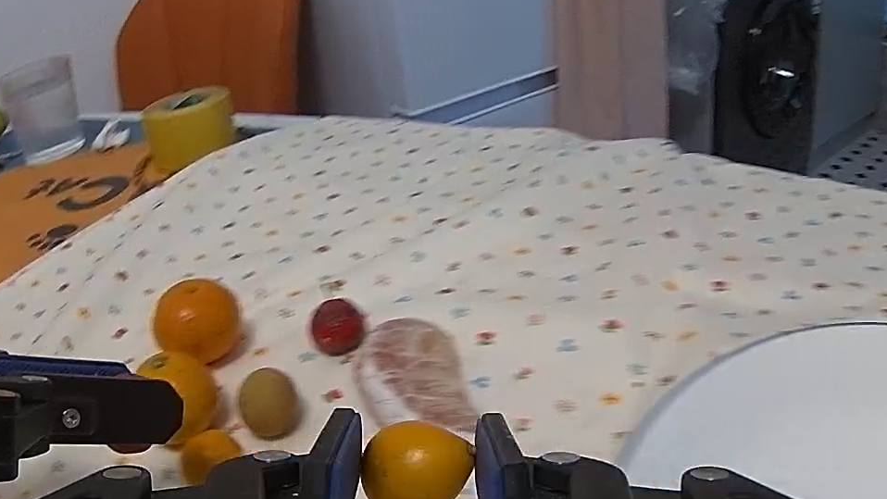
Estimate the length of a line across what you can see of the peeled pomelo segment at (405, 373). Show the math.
True size ≈ 4.4 cm
Edge pixels: (356, 366), (464, 382)
Size in pixels = √((464 - 356)² + (382 - 366)²) = 109 px
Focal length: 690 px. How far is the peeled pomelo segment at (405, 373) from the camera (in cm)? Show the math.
Distance from the camera = focal length · true size / size in pixels = 690 · 4.4 / 109 = 27.9 cm
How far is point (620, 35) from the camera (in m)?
1.181
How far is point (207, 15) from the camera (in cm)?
117.3
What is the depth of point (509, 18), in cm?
110.7
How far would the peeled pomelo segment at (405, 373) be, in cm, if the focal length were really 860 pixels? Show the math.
Distance from the camera = focal length · true size / size in pixels = 860 · 4.4 / 109 = 34.7 cm
